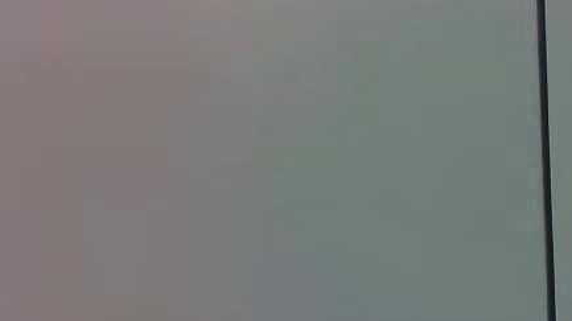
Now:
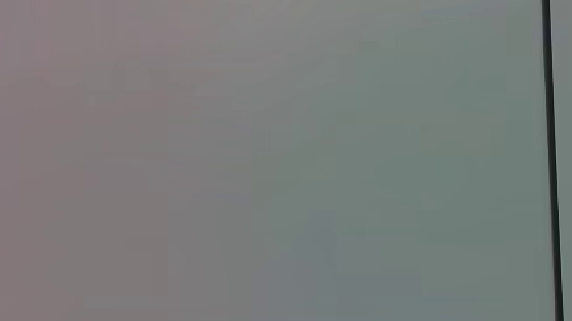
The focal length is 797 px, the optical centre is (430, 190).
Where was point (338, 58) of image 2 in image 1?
[332, 41]
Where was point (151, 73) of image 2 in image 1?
[143, 55]
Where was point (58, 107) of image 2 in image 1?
[50, 89]
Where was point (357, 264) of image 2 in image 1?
[349, 248]
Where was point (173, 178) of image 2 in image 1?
[165, 161]
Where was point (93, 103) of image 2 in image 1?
[85, 85]
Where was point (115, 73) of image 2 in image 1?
[107, 55]
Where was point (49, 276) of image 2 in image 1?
[41, 259]
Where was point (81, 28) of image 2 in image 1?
[73, 9]
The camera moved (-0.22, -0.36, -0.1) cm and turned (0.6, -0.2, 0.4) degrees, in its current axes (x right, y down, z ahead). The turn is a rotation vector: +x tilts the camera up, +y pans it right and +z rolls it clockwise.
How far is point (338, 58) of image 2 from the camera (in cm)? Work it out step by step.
In image 1: (332, 41)
Lens distortion: small
Without the rotation = (332, 41) rotated by (-0.6, 0.2, -0.4) degrees = (334, 50)
Parallax in y = 50 - 58 = -8 px, too small to triangulate
Depth by eye: about 43.1 cm
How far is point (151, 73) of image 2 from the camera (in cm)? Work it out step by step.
In image 1: (143, 55)
Lens distortion: small
Without the rotation = (143, 55) rotated by (-0.6, 0.2, -0.4) degrees = (146, 66)
Parallax in y = 66 - 73 = -7 px, too small to triangulate
Depth by eye: about 45.7 cm
